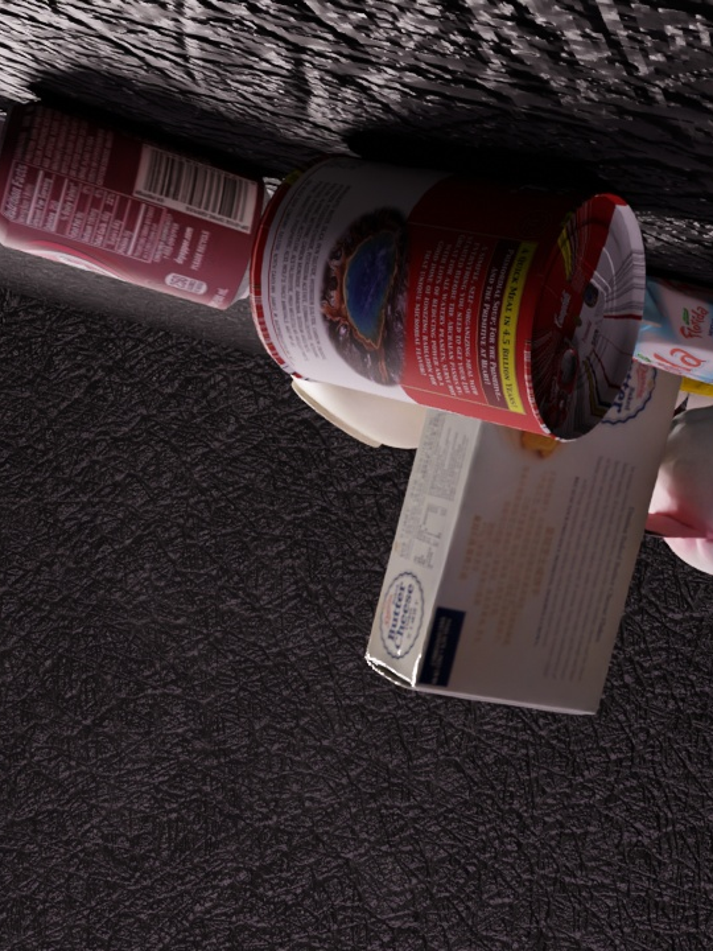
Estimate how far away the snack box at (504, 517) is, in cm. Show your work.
Edges: (636, 363), (544, 709)
Real size ≈ 17.2 cm
Apparent size = √((636 − 544)² + (709 − 363)²) = 358 px
Focal length ≈ 1210 px
Distance = focal length × real size / apparent size = 1210 × 17.2 / 358 = 58.1 cm
